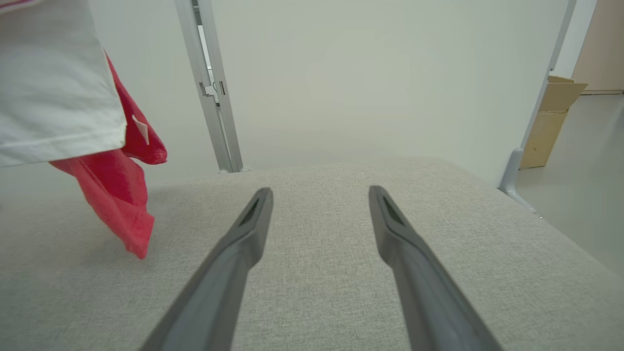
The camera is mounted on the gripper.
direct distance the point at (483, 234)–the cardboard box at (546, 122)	1215 mm
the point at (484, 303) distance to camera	209 mm
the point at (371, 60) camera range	659 mm
